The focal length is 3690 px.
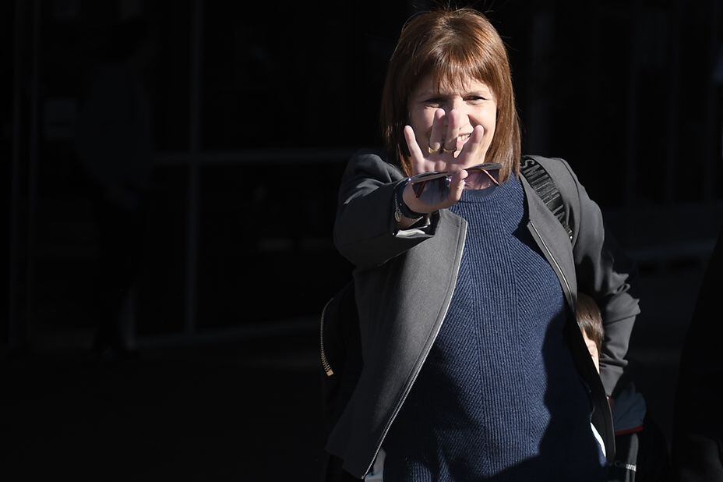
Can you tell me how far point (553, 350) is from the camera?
6.38 meters

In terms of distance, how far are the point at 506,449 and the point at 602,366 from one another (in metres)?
0.66

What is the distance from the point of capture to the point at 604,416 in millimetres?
6579

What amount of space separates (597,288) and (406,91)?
0.63m

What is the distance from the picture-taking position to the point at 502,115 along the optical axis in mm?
6496

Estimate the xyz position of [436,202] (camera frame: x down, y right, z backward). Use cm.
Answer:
(-6, 12, -584)

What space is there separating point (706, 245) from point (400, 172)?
31.8m

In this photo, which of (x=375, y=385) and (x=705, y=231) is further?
(x=705, y=231)

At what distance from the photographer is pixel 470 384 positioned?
6.21 m

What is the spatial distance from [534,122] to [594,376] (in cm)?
2692

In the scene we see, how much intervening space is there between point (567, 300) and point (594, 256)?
0.32m

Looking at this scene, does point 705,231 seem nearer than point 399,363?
No

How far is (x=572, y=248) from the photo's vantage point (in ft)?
21.7

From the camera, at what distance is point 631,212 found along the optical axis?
3625cm

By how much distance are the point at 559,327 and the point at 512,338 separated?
6.3 inches

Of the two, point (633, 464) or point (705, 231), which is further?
point (705, 231)

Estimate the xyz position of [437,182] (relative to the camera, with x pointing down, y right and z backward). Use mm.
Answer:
(-93, 121, -5876)

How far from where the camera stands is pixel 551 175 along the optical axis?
6684 mm

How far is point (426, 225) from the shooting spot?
6023 millimetres

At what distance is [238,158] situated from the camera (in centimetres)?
2411

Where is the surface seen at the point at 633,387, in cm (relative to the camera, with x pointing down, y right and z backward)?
(30, 55, -748)
